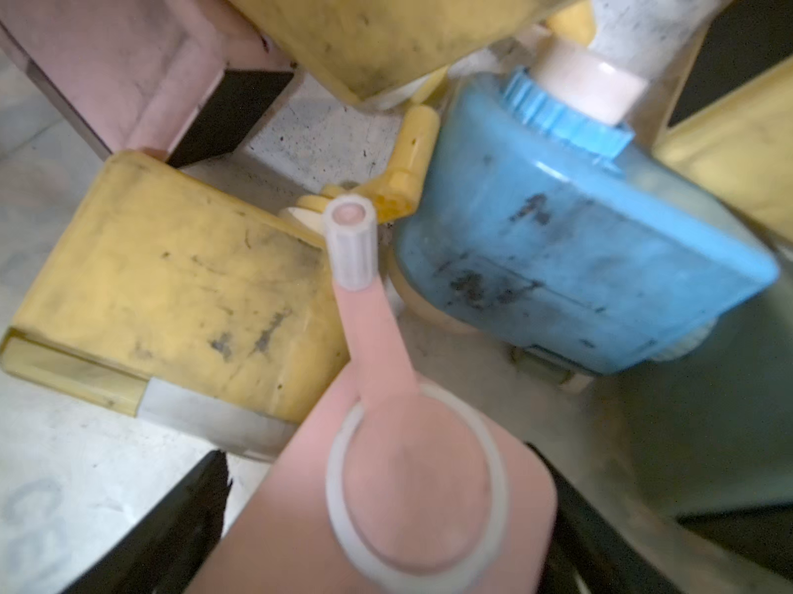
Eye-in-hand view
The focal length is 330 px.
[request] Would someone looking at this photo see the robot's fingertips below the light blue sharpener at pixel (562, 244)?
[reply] Yes
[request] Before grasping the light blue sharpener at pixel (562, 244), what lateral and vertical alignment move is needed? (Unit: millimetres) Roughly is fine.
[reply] Right 49 mm, then up 59 mm
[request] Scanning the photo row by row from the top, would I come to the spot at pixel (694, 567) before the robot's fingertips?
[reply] No
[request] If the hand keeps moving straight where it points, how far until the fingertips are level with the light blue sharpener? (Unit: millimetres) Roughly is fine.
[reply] 16 mm
